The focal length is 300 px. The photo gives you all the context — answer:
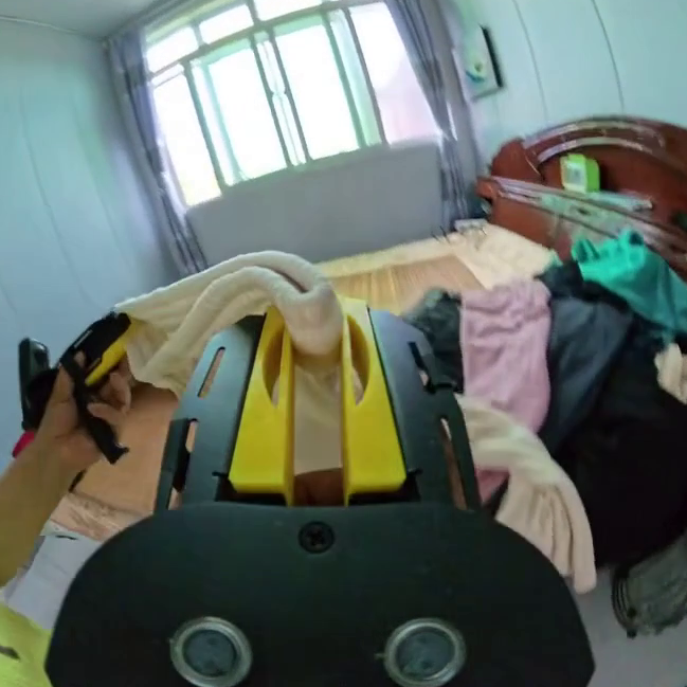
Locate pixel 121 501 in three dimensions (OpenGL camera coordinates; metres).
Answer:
(-0.756, -0.566, -0.784)

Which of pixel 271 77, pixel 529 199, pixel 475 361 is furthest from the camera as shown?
pixel 271 77

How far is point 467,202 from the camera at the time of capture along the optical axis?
8.044 ft

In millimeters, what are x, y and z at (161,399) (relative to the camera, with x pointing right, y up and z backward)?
(-851, -278, -1242)

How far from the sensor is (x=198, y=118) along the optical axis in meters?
2.287

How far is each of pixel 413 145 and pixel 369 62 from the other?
0.886m

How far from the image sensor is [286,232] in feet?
9.179

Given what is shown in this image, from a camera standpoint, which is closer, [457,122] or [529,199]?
[529,199]

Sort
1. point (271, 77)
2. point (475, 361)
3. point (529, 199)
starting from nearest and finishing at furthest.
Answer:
point (475, 361), point (529, 199), point (271, 77)

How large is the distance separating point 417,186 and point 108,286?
2.959 m

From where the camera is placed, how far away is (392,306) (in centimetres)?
145.7

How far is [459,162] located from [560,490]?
2.740 m

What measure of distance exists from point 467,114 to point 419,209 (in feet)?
3.340

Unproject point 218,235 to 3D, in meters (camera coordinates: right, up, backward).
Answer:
(-1.320, 1.130, -2.858)

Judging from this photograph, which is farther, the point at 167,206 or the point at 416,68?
the point at 167,206

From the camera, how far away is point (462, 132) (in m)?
2.177

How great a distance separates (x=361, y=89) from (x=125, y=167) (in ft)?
8.144

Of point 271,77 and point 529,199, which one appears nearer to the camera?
point 529,199

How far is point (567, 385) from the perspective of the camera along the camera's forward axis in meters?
0.622

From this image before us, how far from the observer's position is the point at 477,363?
2.693ft

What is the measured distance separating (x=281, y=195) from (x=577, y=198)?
245.7 centimetres

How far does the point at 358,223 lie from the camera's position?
8.933 ft

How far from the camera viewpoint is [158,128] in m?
2.257
